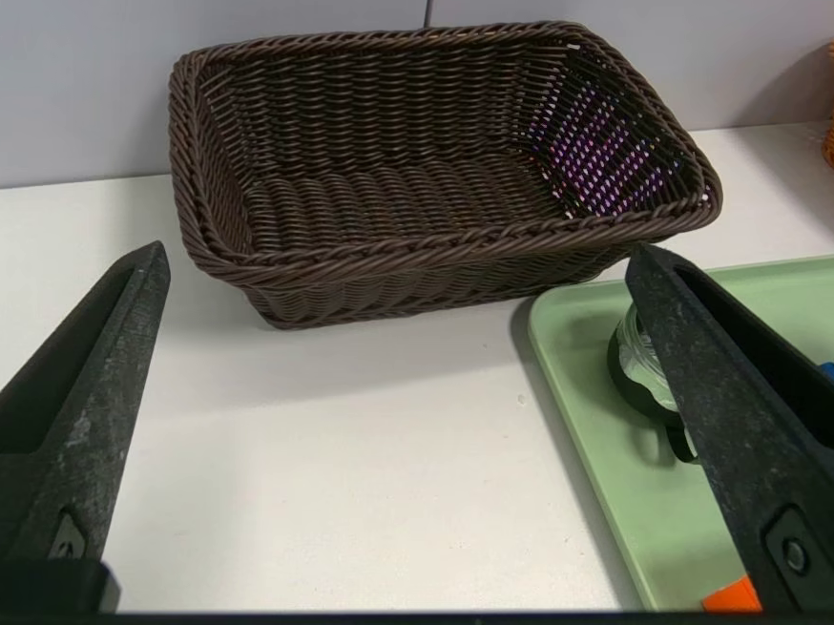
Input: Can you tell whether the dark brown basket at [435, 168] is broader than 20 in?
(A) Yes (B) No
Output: B
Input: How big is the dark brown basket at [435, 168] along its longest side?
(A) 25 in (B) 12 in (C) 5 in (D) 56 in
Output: B
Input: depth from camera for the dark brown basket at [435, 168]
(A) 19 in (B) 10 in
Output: A
